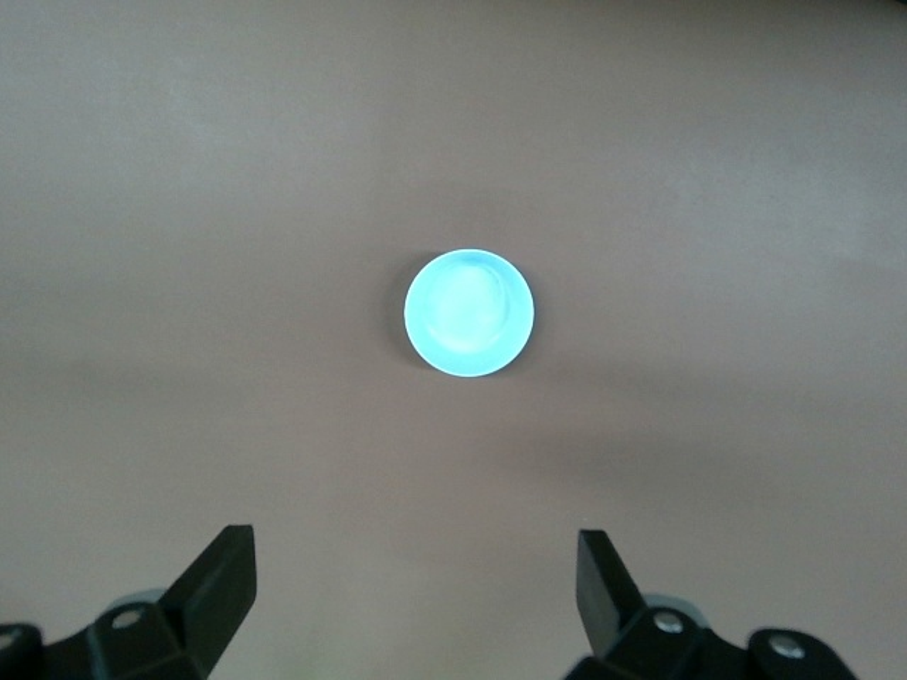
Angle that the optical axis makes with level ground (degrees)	78 degrees
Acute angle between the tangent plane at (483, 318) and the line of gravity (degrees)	88 degrees
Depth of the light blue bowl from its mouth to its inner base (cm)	3.5 centimeters
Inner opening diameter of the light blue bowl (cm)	10.9 centimeters
